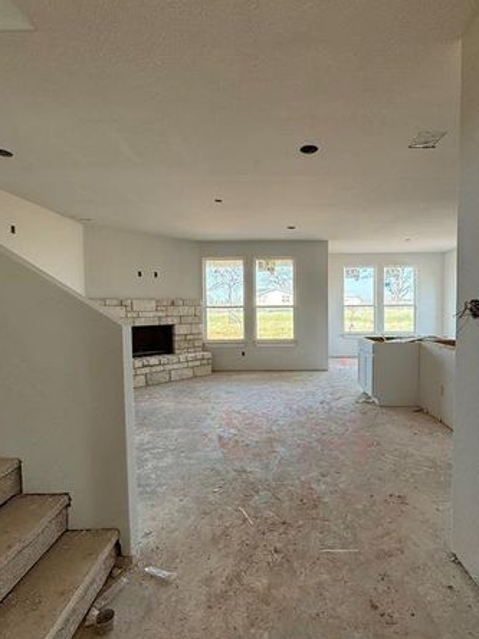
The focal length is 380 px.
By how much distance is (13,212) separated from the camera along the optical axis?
4879 millimetres

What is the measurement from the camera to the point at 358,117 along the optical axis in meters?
2.55

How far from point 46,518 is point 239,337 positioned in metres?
6.19

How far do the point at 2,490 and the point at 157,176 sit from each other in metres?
3.08

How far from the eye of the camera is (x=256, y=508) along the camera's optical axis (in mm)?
2360

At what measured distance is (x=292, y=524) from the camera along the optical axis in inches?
85.0

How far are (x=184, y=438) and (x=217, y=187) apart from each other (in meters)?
2.70

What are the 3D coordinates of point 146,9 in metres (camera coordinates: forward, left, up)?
(1.69, 0.39, 1.34)

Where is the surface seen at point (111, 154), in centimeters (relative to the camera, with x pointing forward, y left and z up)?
(340, 109, 142)

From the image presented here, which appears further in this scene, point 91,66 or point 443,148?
point 443,148

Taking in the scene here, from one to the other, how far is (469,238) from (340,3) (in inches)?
45.0

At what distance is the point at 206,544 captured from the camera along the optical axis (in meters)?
2.02

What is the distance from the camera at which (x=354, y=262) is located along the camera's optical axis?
9.33 m

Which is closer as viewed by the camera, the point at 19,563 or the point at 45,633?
the point at 45,633

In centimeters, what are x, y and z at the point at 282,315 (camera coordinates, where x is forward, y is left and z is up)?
(773, -93, 7)

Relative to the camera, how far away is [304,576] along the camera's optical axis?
174 cm

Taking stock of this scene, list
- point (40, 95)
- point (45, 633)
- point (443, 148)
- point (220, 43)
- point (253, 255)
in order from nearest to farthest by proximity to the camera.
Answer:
point (45, 633) < point (220, 43) < point (40, 95) < point (443, 148) < point (253, 255)

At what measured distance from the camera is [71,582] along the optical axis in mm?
1570

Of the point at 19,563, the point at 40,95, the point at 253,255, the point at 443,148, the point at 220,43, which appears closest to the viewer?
the point at 19,563

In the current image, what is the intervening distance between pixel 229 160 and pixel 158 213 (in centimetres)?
230

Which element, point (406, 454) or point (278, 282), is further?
point (278, 282)

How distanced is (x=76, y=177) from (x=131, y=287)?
2976 mm

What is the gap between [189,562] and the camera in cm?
189
